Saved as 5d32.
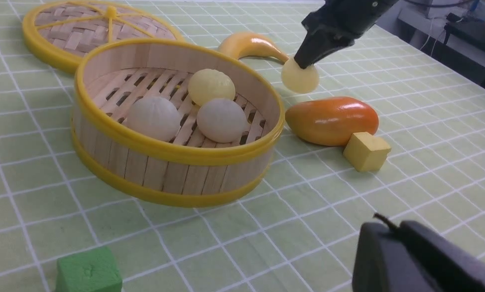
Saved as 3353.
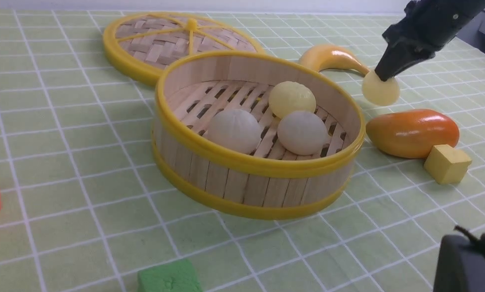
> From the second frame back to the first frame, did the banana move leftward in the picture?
yes
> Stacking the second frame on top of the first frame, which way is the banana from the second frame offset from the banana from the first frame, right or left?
right
